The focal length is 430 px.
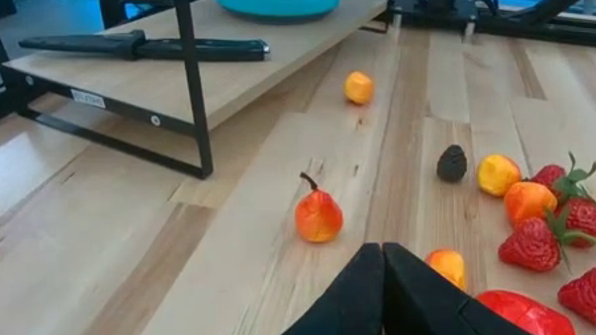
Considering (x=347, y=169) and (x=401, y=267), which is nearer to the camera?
(x=401, y=267)

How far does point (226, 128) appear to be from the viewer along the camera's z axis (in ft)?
1.276

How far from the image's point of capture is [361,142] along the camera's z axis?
0.372 meters

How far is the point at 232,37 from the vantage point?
43.7 cm

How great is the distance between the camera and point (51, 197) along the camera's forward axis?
0.311 m

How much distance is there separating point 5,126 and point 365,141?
303 mm

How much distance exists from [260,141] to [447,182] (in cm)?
15.9

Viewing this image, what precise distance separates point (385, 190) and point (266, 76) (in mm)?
141

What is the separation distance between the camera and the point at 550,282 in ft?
0.788

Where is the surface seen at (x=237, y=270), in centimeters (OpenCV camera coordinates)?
(-3.5, 6.0, 25.4)

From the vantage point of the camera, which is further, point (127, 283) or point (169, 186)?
point (169, 186)

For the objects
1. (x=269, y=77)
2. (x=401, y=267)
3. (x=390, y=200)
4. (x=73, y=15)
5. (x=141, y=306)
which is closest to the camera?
(x=401, y=267)

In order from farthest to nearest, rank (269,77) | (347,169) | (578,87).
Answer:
1. (578,87)
2. (269,77)
3. (347,169)

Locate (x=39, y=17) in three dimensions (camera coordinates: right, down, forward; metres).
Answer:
(-1.731, -1.005, 3.151)

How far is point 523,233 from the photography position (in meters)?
0.245

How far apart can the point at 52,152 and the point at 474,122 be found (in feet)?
1.196

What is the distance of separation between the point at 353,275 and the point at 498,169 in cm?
25.7

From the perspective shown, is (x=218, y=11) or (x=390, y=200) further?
(x=218, y=11)

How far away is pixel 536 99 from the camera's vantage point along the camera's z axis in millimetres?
446

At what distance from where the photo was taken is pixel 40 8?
3326mm

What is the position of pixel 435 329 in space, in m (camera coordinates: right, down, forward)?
(0.020, 0.024, 0.061)

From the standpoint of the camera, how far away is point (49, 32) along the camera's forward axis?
290.2 centimetres

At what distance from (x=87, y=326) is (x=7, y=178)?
0.162 metres
